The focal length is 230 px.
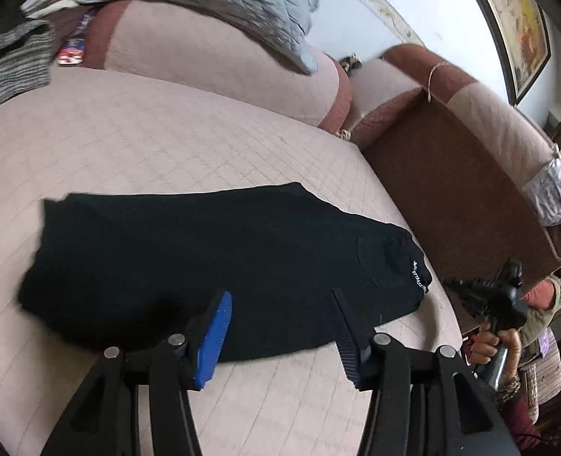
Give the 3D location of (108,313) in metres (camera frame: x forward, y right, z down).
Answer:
(0.123, -0.124, 0.060)

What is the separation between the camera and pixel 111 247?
0.15m

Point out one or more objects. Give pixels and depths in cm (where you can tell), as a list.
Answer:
- black pants (214, 259): 20.3 cm
- pink quilted bed (131, 147): 23.3 cm
- padded headboard (206, 57): 40.5 cm
- grey pillow (243, 8)

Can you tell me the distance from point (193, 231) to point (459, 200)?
674 millimetres

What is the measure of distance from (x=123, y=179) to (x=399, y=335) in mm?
412

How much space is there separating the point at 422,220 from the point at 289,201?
0.51 meters

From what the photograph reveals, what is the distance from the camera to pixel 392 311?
11.59 inches

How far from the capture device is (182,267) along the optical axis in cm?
18.2

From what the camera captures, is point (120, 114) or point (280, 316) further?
point (120, 114)

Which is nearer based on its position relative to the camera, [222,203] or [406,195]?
[222,203]

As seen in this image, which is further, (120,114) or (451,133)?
(451,133)

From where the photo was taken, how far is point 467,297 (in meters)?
0.29

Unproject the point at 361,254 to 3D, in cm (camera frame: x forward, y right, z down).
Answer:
(33.1, 12.2, 3.9)

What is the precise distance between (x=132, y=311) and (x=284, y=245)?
0.18m

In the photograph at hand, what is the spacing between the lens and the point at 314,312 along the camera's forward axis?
22.5 cm

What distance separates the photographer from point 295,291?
23.1 cm

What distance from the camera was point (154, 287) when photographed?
0.16 meters

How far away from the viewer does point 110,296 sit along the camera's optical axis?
13.2cm
